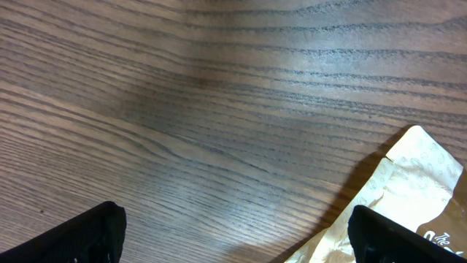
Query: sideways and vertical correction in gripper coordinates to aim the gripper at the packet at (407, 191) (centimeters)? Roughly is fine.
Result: right: 12 cm, then down: 3 cm
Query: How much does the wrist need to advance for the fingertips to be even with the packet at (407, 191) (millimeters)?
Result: 52 mm
